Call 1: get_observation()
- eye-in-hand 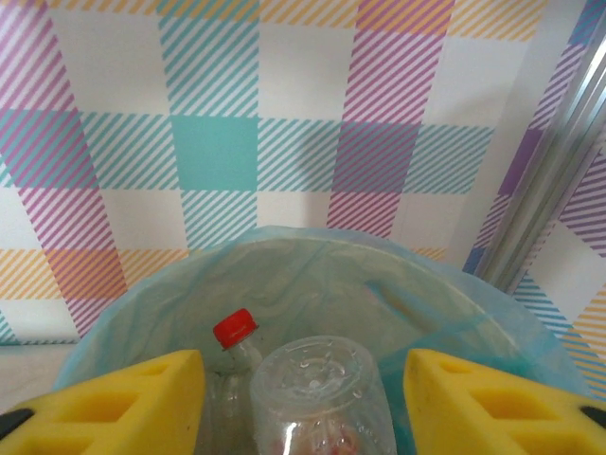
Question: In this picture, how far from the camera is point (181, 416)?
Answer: That's 0.074 meters.

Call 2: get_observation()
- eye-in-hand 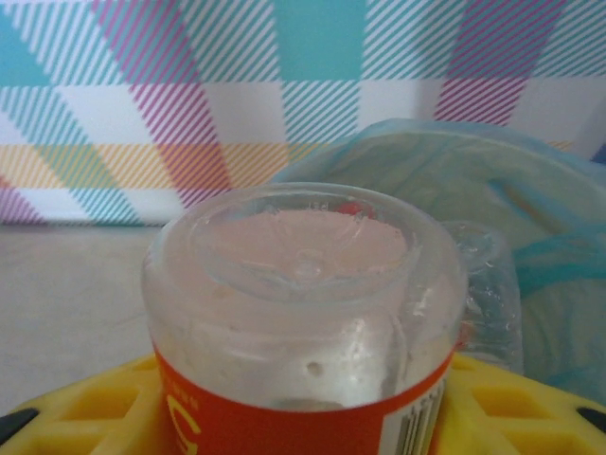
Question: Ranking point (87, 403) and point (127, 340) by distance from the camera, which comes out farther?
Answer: Farther: point (127, 340)

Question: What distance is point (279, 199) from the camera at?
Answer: Approximately 0.114 meters.

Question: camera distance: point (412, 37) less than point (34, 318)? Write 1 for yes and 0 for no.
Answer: 1

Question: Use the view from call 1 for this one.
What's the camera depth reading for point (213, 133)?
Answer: About 0.386 meters.

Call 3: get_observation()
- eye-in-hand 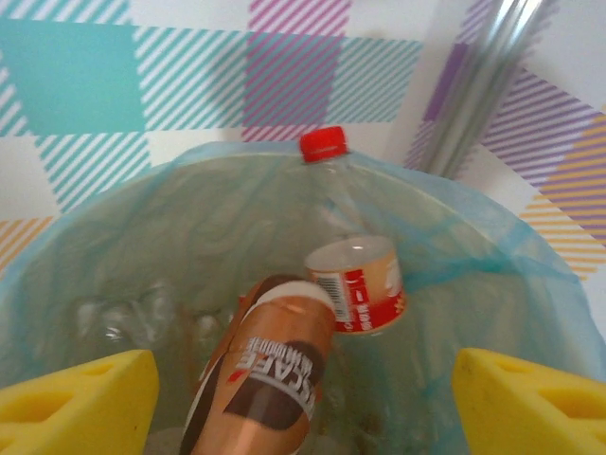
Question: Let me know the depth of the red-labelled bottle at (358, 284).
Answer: That's 0.227 meters.

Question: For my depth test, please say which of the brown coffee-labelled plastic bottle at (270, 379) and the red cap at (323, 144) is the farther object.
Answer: The red cap, I'd say.

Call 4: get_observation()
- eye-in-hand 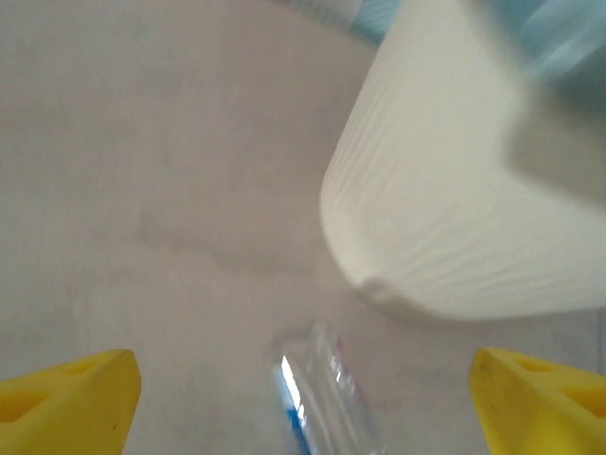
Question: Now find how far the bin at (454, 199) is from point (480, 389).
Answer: Roughly 0.111 meters.

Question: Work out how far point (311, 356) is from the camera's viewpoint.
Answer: Somewhere near 0.308 meters.

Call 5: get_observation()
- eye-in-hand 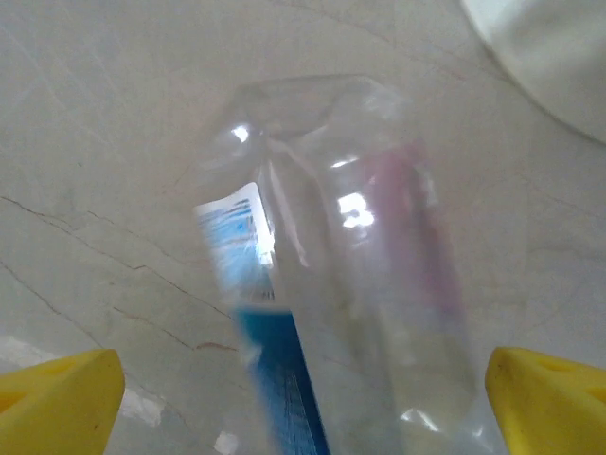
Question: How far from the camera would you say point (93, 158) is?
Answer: That's 0.123 meters.

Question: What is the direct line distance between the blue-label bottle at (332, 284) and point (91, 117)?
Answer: Estimated: 0.100 meters.

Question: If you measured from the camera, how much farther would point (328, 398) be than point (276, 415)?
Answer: That's about 0.044 meters.

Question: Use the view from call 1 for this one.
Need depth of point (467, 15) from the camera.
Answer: That's 0.341 meters.

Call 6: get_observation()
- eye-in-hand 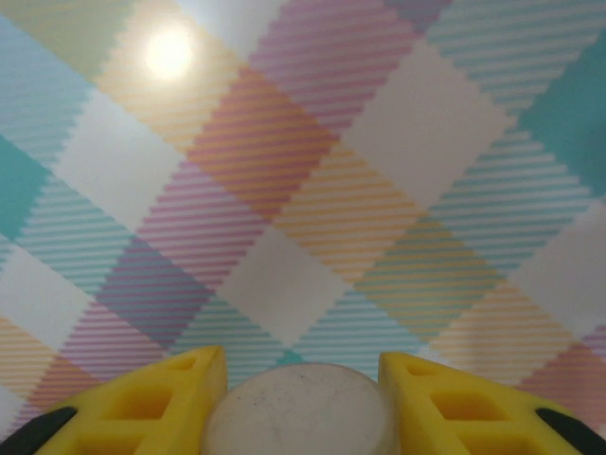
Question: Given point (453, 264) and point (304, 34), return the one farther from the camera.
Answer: I think point (453, 264).

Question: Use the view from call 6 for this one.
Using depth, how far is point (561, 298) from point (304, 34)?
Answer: My estimate is 0.287 meters.

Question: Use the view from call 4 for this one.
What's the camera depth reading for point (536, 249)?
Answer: Looks like 0.169 meters.

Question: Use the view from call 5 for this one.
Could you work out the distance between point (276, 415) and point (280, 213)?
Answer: Just about 0.065 meters.

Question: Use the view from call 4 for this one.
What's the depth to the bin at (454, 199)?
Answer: Around 0.182 meters.

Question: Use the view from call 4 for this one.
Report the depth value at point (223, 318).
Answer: Its depth is about 0.306 meters.

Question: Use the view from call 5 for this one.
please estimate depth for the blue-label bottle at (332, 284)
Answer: Somewhere near 0.136 meters.

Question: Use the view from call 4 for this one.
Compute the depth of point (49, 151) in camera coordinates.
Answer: Approximately 0.323 meters.

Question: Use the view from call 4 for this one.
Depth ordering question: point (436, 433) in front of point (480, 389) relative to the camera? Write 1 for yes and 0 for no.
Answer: 0

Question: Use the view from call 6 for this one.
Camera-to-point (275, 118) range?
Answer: Close to 0.280 meters.

